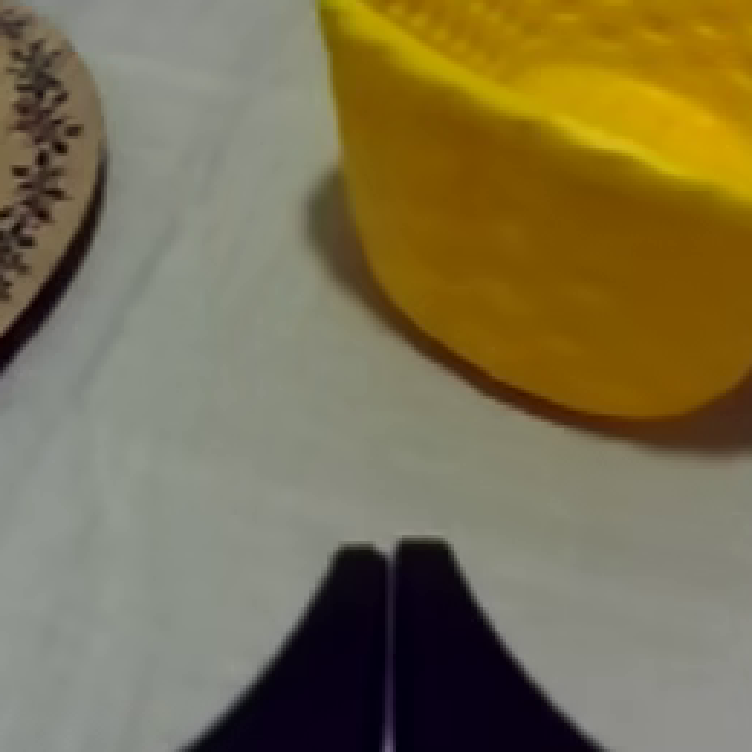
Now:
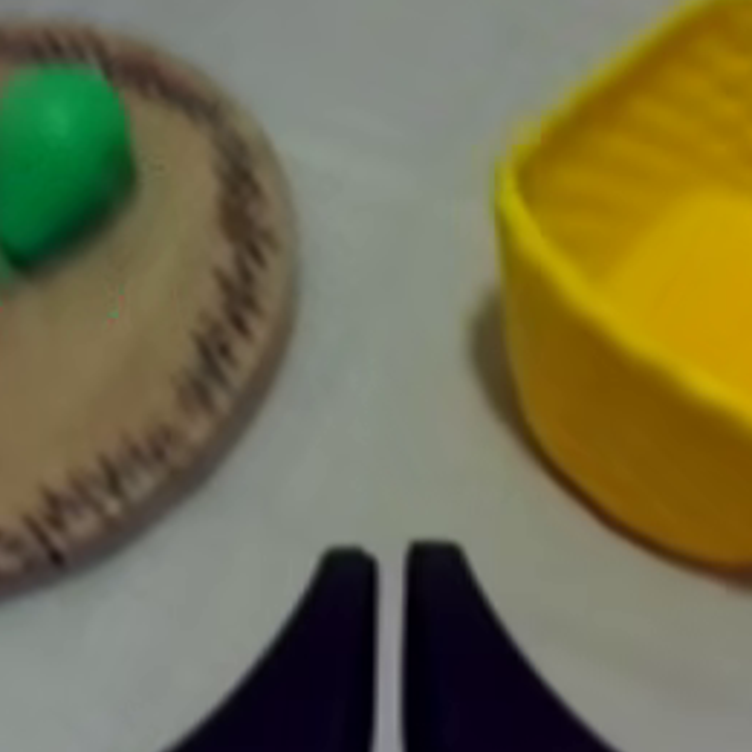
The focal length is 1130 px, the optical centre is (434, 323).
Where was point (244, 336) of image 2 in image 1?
[46, 223]
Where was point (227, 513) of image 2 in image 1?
[31, 414]
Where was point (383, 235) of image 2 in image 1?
[200, 130]
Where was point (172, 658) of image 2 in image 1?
out of view
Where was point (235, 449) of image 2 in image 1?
[39, 347]
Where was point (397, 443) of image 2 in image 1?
[230, 326]
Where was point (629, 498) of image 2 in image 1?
[512, 342]
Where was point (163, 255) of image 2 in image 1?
out of view
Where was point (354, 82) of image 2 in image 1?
[163, 0]
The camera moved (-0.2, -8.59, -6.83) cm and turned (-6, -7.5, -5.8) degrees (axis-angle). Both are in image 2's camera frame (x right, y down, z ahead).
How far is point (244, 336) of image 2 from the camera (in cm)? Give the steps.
Same point in image 1: (46, 223)
Lens distortion: too large to triangulate
Estimated depth: about 42.8 cm
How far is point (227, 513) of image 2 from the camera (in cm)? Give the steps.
Same point in image 1: (31, 414)
Lens distortion: too large to triangulate
Estimated depth: about 39.9 cm
